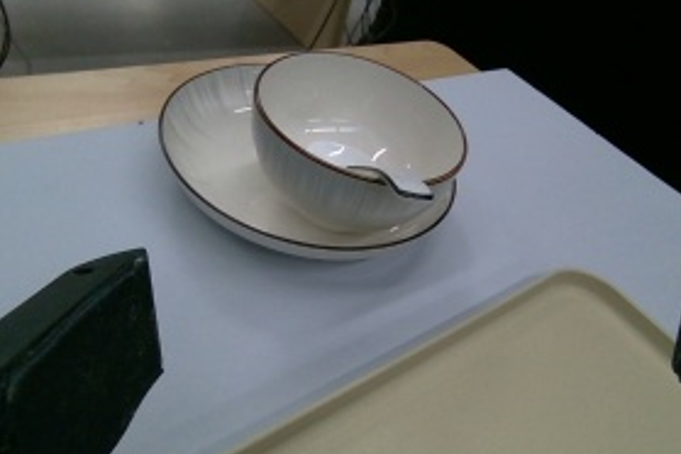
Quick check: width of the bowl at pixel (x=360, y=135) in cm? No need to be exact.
11 centimeters
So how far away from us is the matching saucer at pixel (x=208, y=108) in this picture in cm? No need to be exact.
34 centimeters
